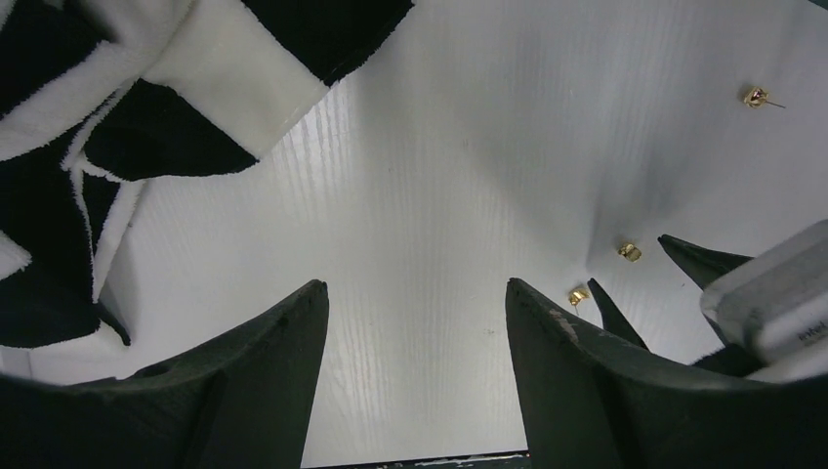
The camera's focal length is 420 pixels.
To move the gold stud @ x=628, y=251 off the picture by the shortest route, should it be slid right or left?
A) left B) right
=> B)
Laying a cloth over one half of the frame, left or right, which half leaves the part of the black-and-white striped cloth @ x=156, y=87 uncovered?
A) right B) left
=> A)
